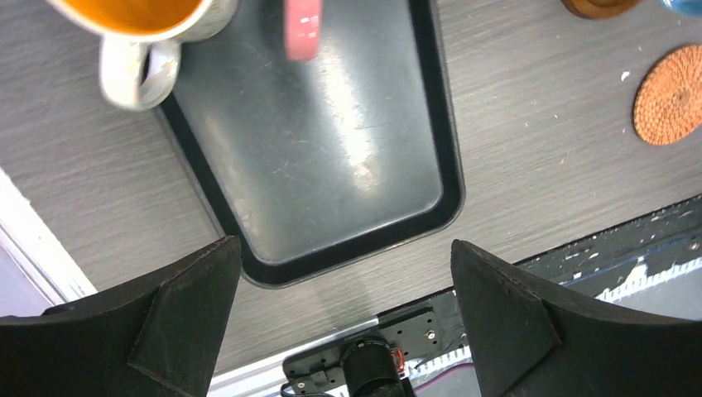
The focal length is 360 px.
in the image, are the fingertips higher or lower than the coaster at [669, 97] In the image, the fingertips appear lower than the coaster at [669, 97].
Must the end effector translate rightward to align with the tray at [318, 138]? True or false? False.
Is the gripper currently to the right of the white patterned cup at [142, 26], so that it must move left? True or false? True.
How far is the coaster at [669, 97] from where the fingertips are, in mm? I'd put it at 448 millimeters.
